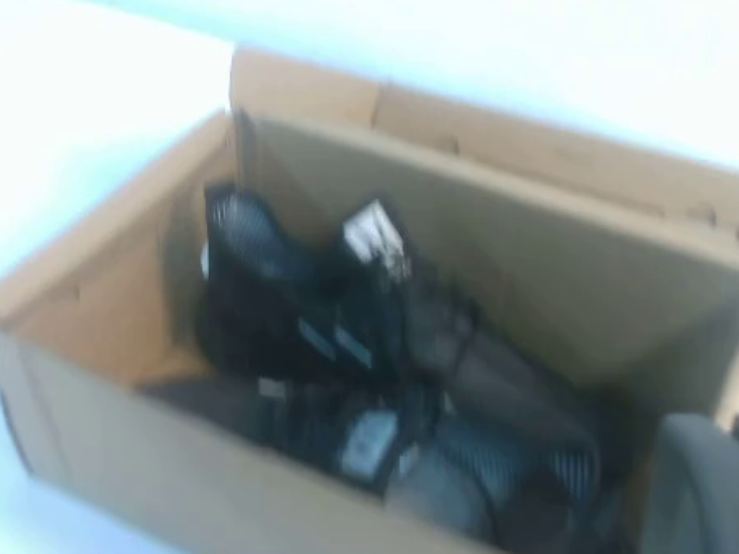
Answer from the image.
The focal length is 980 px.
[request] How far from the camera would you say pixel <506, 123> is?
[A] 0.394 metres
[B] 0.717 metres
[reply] B
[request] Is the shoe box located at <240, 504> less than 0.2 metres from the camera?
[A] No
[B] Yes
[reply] A
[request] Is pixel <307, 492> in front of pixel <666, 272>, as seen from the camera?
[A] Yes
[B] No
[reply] A
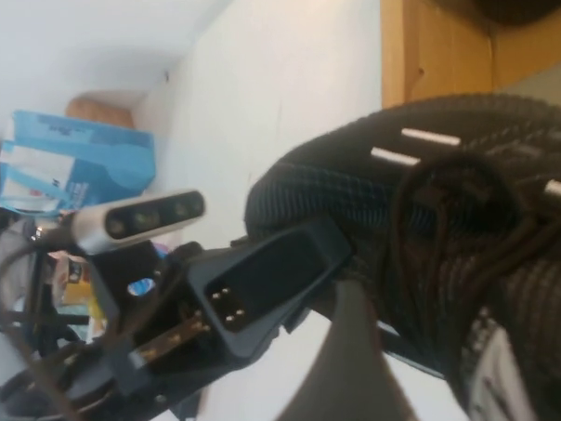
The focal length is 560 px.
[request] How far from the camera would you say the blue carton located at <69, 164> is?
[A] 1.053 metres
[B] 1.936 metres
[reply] A
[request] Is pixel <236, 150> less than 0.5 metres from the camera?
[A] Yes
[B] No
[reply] B
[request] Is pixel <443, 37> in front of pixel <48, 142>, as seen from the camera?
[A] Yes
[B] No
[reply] A
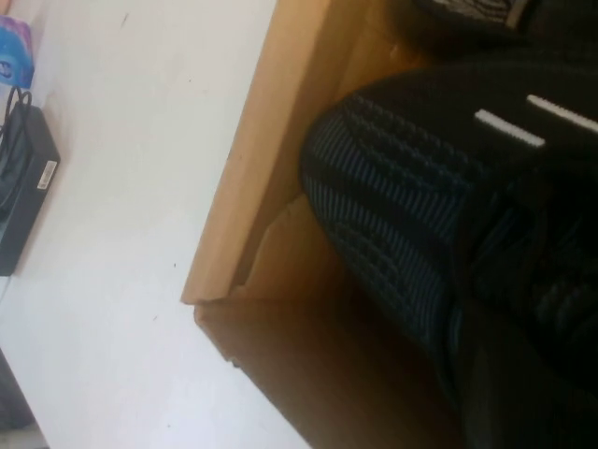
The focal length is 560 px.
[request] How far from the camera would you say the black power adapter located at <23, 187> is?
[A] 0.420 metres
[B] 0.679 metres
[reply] B
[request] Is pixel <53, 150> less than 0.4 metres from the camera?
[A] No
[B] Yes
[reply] A
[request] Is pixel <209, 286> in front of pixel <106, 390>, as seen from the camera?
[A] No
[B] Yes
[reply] B
